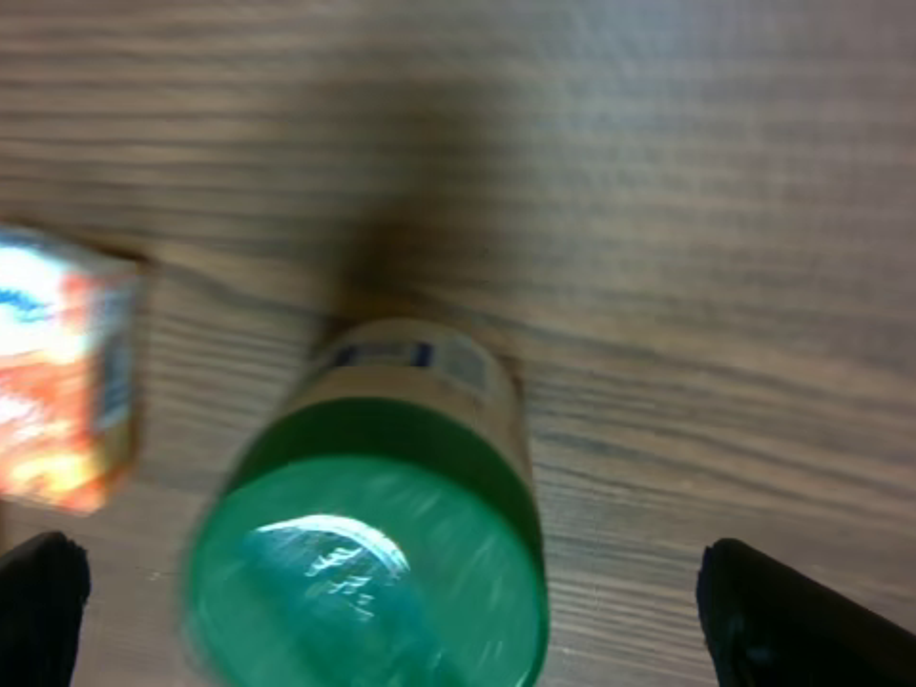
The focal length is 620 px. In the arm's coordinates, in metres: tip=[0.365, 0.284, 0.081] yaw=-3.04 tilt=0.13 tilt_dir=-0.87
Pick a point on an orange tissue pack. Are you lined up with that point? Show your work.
Orange tissue pack: at (14, 298)
Where the gripper would land: (405, 555)
Error right in the image ≈ -0.104 m
Error up in the image ≈ 0.025 m
Image right, in the arm's axes = (cos(yaw), sin(yaw)) = (cos(-3.04), sin(-3.04)) = (-0.995, -0.101)
Image up, in the arm's axes = (-sin(yaw), cos(yaw)) = (0.101, -0.995)
Move = error right × image right + error up × image up = -0.104 × (-0.995, -0.101) + 0.025 × (0.101, -0.995) = (0.106, -0.014) m
New position = tip + move = (0.365, 0.284) + (0.106, -0.014) = (0.471, 0.270) m
Distance to move = √(0.106² + (-0.014)²) = 0.107 m
Lined up (within 0.02 m)? 0.107 ≥ 0.02, so no
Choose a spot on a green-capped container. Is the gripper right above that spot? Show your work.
Green-capped container: at (365, 579)
Where the gripper would land: (405, 555)
Error right in the image ≈ -0.006 m
Error up in the image ≈ -0.004 m
Image right, in the arm's axes = (cos(yaw), sin(yaw)) = (cos(-3.04), sin(-3.04)) = (-0.995, -0.101)
Image up, in the arm's axes = (-sin(yaw), cos(yaw)) = (0.101, -0.995)
Move = error right × image right + error up × image up = -0.006 × (-0.995, -0.101) + (-0.004) × (0.101, -0.995) = (0.006, 0.005) m
New position = tip + move = (0.365, 0.284) + (0.006, 0.005) = (0.371, 0.289) m
Distance to move = √(0.006² + 0.005²) = 0.008 m
Lined up (within 0.02 m)? 0.008 < 0.02, so yes
